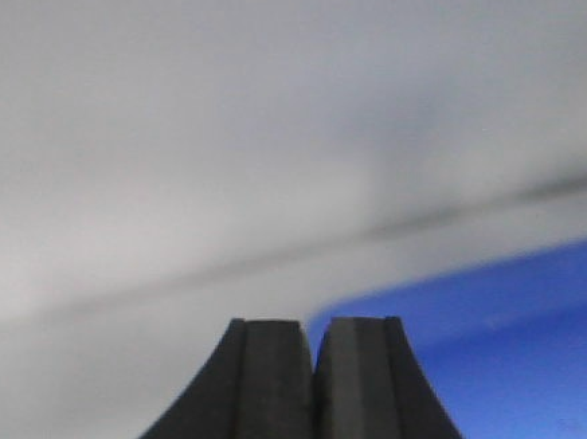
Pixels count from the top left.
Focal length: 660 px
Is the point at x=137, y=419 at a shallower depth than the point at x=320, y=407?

no

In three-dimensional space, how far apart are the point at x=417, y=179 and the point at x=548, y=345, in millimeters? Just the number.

194

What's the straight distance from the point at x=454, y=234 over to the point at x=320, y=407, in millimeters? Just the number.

461

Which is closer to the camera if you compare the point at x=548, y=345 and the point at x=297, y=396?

point at x=297, y=396

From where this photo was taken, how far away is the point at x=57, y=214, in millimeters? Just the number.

475

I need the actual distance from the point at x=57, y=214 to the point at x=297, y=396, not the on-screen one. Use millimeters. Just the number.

418

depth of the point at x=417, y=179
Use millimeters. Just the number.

540

